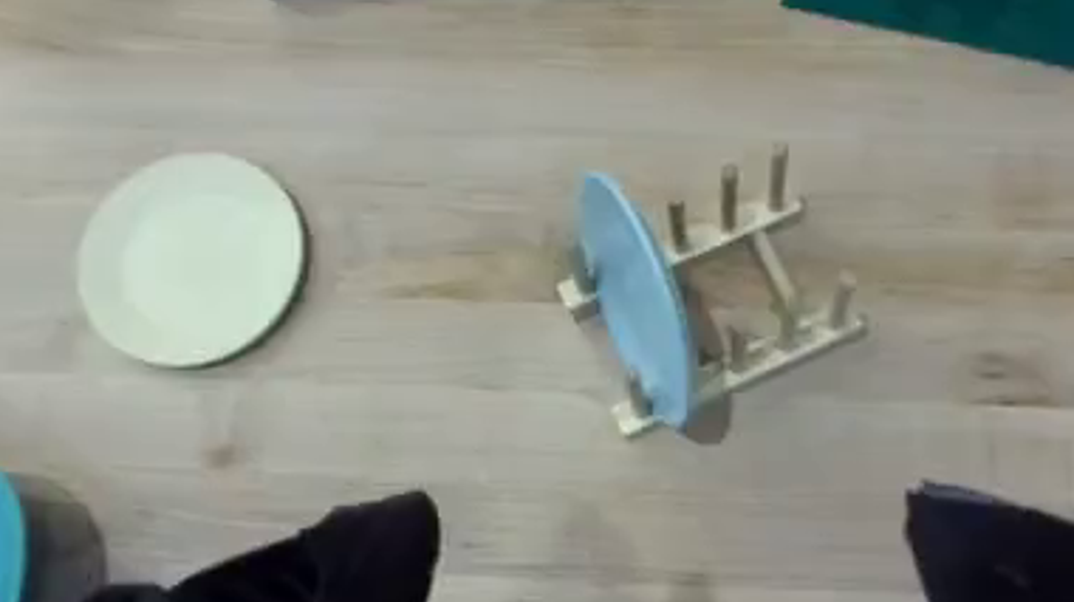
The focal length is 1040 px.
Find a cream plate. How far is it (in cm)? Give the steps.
Pixel: (190, 241)
Endpoints: (80, 260), (301, 260)
Size in pixels = 301 - 80 = 221 px
True size ≈ 11.6 cm
Depth = focal length * true size / size in pixels = 1040 * 11.6 / 221 = 54.6 cm
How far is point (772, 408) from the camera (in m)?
0.499
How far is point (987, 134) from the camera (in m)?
0.527
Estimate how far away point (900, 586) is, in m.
0.477
